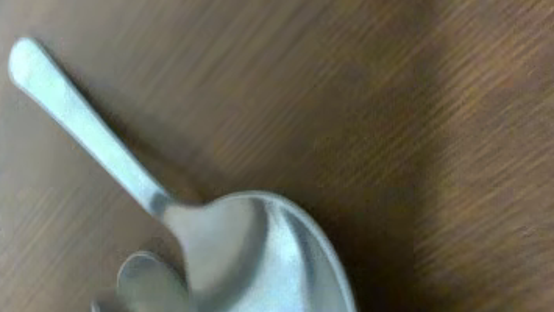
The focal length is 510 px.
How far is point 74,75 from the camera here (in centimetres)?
16.9

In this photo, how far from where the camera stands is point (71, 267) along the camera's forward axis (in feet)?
0.520

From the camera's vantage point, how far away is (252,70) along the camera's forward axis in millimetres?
123

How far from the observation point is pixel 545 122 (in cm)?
8.7

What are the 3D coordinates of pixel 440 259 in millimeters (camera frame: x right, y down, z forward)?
(28, 18, 93)

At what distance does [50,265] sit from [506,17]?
0.151 metres

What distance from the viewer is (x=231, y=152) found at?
0.124 m

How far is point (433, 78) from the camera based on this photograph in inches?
3.86

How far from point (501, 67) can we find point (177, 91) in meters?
0.080

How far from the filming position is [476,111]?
93mm

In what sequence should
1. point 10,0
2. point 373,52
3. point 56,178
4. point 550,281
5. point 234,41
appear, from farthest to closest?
point 10,0
point 56,178
point 234,41
point 373,52
point 550,281

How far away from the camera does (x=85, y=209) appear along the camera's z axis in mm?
157

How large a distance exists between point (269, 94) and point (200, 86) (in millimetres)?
23

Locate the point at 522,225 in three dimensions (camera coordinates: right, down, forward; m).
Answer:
(0.039, 0.011, 0.087)

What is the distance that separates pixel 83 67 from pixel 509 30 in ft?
0.424

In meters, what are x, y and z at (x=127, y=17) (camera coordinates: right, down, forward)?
(-0.047, -0.043, 0.155)

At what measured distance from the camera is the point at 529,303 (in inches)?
3.34

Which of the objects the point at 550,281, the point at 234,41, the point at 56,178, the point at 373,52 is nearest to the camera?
the point at 550,281

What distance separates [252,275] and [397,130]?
0.041 m

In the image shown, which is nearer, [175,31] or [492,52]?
[492,52]

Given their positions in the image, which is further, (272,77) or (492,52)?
(272,77)

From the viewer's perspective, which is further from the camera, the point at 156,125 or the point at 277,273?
the point at 156,125

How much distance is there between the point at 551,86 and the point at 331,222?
4.5 centimetres
